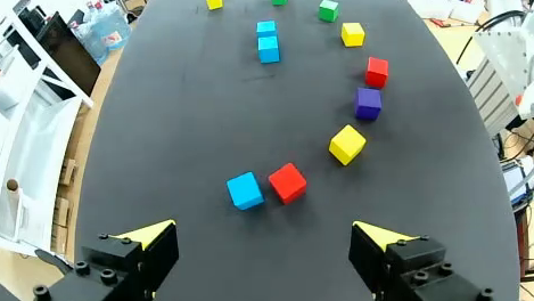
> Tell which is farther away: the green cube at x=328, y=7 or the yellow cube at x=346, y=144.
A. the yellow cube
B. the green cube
B
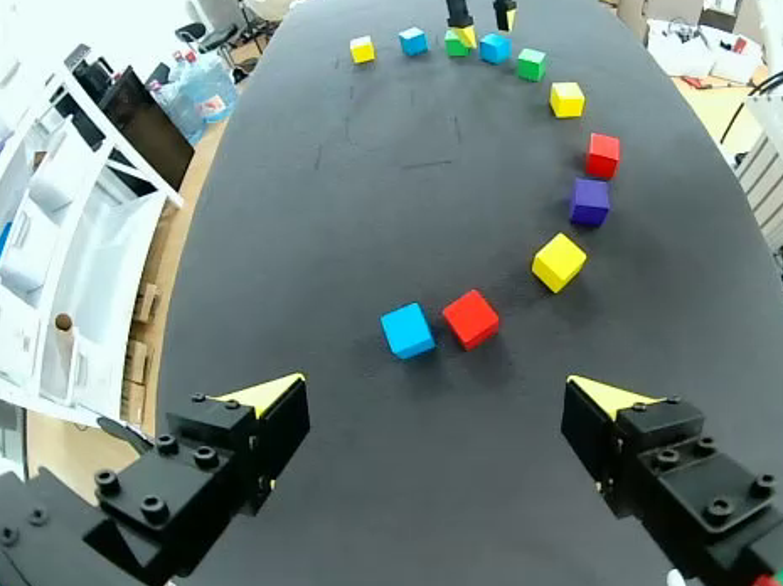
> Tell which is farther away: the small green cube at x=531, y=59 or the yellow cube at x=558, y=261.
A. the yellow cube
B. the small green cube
B
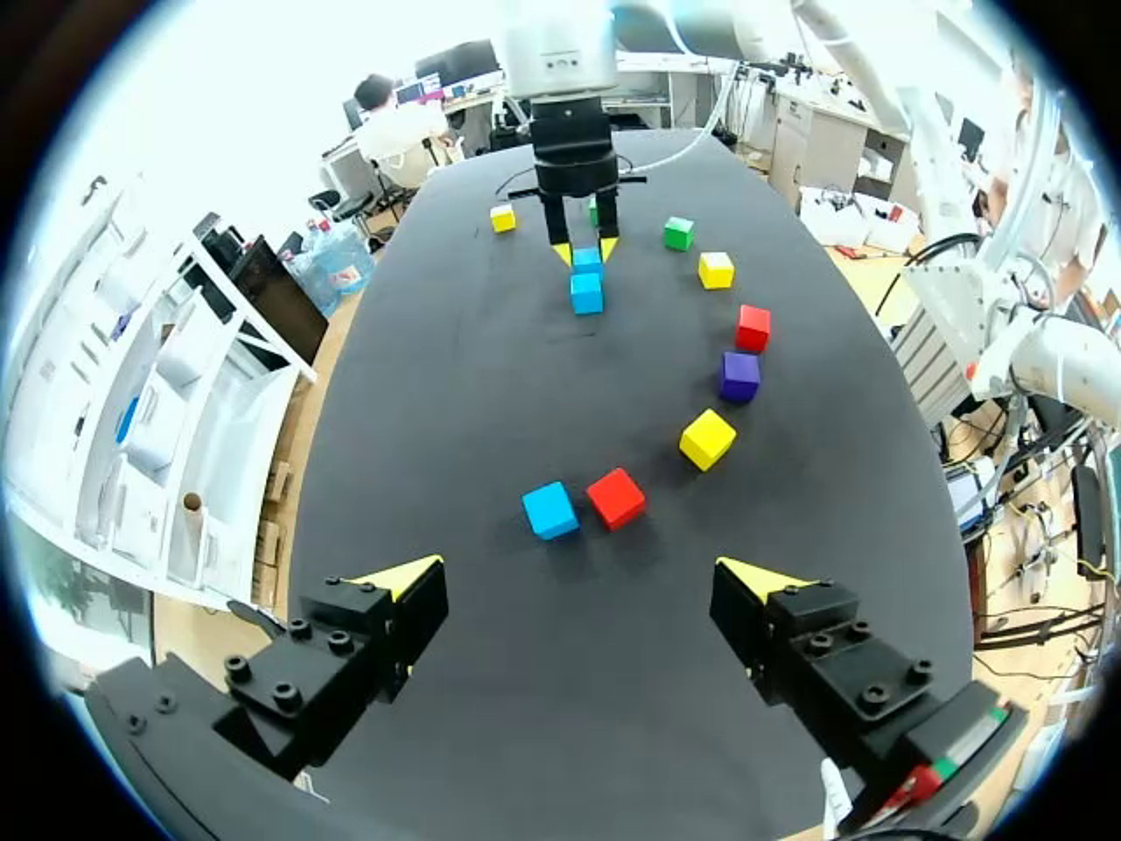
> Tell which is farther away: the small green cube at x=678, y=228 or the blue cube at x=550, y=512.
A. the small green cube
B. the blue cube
A
